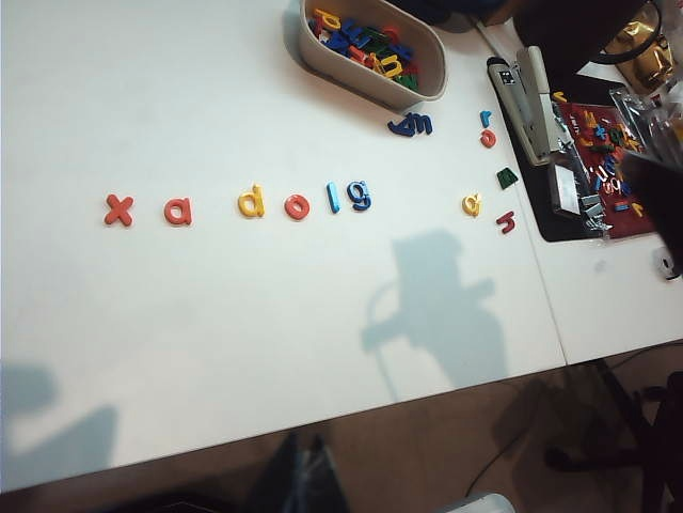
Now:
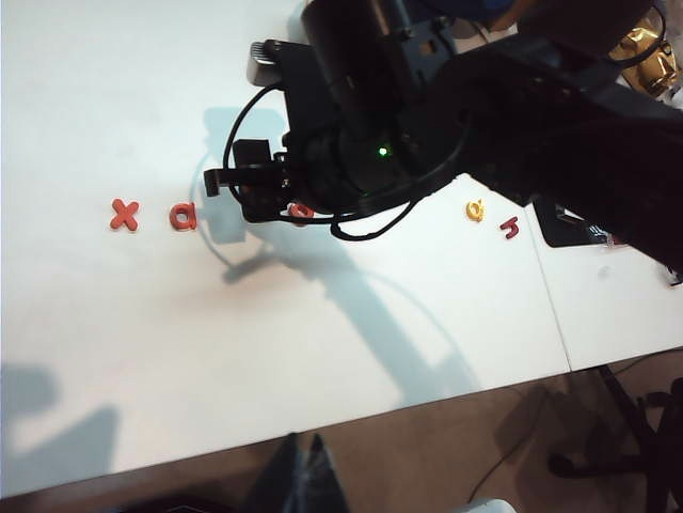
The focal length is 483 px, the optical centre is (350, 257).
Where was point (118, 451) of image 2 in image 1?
[118, 447]
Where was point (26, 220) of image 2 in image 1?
[19, 216]
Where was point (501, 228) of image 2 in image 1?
[497, 222]
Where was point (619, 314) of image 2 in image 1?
[615, 308]
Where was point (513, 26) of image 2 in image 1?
[510, 20]
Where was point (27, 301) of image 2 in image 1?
[21, 297]
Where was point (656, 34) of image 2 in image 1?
[652, 28]
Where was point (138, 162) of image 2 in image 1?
[132, 158]
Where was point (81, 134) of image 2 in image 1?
[74, 129]
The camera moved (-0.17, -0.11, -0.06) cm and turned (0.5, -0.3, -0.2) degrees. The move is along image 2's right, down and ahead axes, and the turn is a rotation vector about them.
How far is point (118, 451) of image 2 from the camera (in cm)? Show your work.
Same point in image 1: (118, 447)
Lens distortion: small
Corrected for the turn = (118, 447) rotated by (-0.5, 0.3, 0.2) degrees = (120, 451)
Disparity in x = 120 - 118 = 2 px, too small to triangulate
Depth ≈ 34.7 cm
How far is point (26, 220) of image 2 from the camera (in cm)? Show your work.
Same point in image 1: (19, 216)
Lens distortion: small
Corrected for the turn = (19, 216) rotated by (-0.5, 0.3, 0.2) degrees = (23, 219)
Disparity in x = 23 - 26 = -3 px, too small to triangulate
Depth ≈ 36.5 cm
